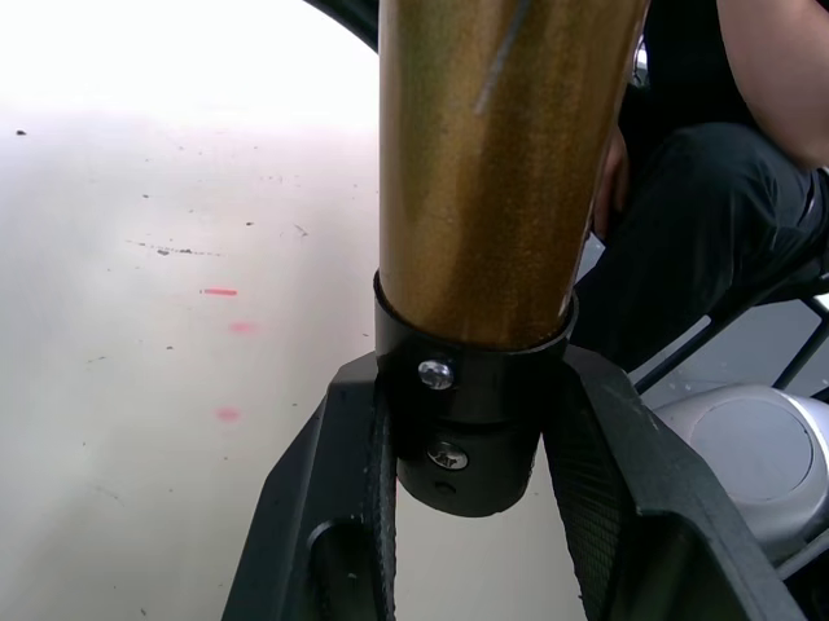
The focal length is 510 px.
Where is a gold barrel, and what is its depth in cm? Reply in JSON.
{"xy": [501, 89], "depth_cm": 5.5}
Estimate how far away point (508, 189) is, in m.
0.059
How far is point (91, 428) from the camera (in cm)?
13.5
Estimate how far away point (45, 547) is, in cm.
11.3
